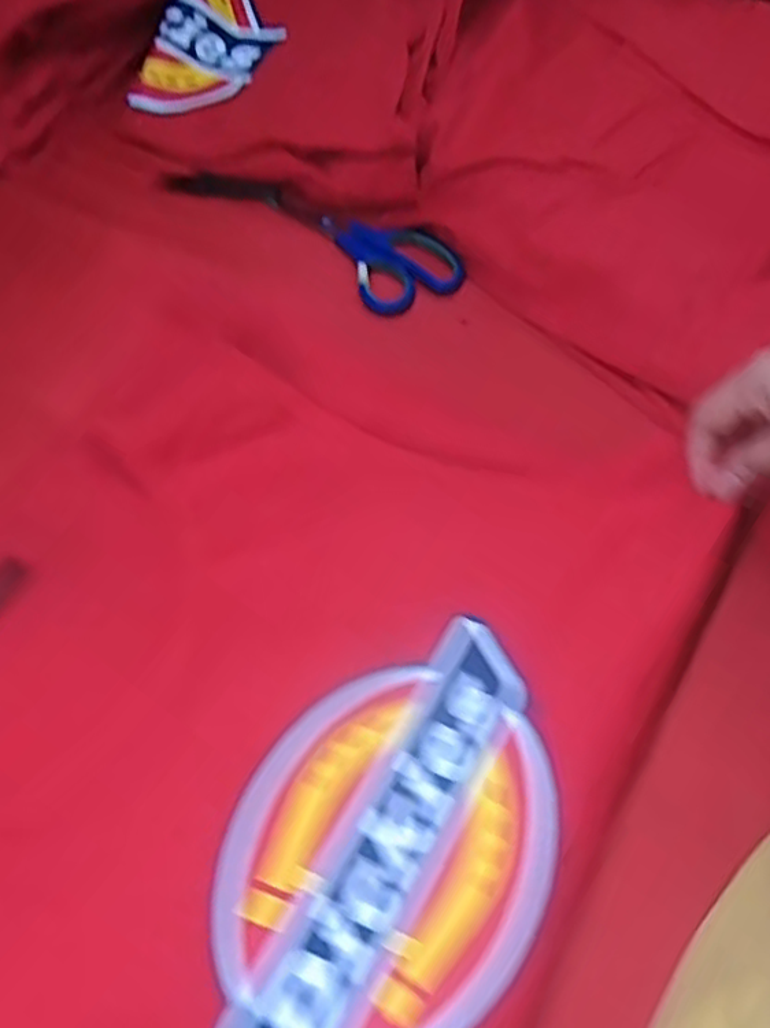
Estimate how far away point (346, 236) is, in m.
0.577
